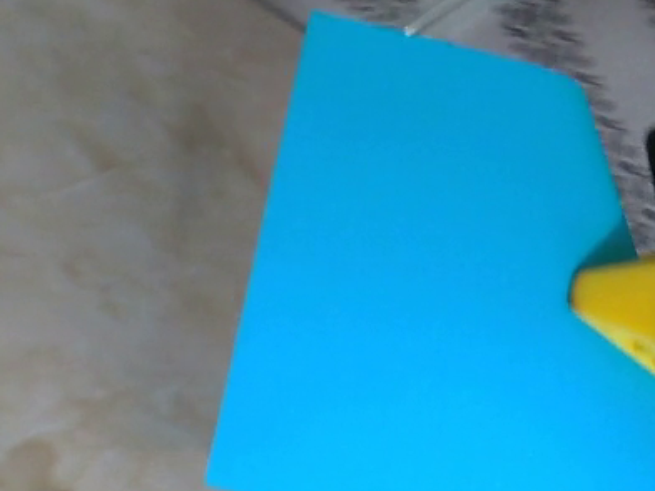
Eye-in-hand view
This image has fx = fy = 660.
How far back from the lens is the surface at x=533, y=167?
10.4 in.
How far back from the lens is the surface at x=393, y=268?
9.9 in.
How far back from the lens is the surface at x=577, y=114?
10.6 in.
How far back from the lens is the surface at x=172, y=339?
14.5 in.
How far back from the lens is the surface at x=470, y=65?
10.3 in.
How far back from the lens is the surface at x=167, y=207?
16.4 in.
